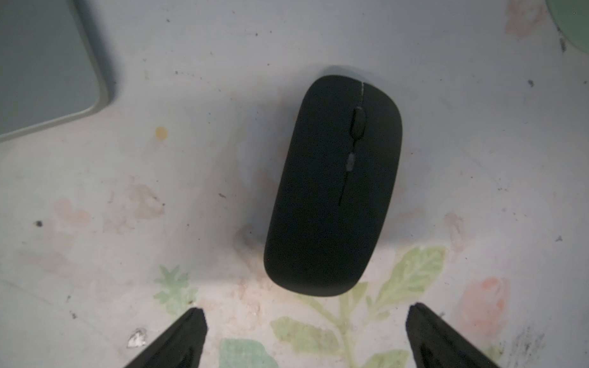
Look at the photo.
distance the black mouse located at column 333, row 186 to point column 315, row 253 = 3.3 centimeters.
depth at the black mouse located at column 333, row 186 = 10.6 centimeters.
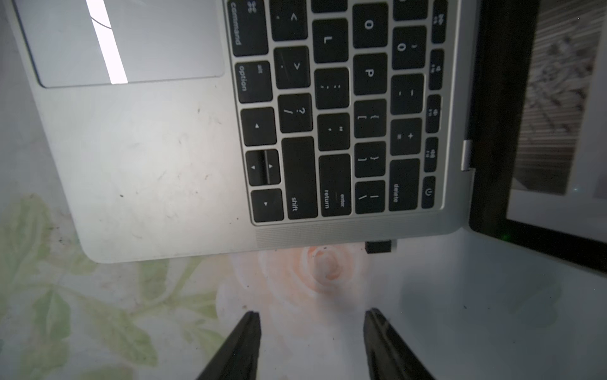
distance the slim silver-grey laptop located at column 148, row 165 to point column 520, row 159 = 17.9 centimeters.
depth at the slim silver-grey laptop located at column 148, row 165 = 11.0 centimeters.
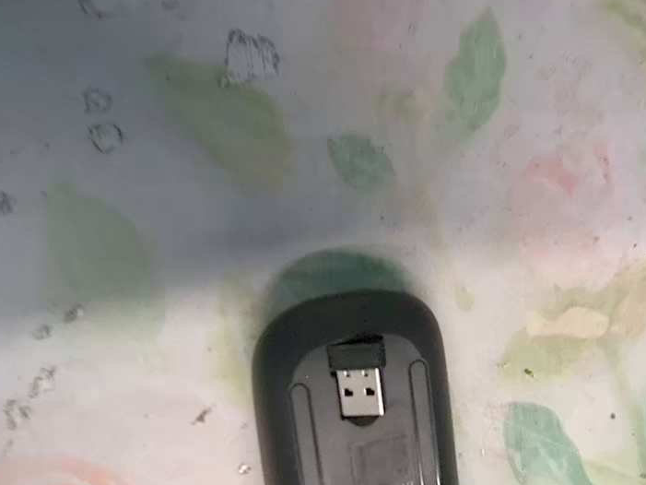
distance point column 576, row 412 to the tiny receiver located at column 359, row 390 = 8.2 centimeters.
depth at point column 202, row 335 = 18.7 centimeters.
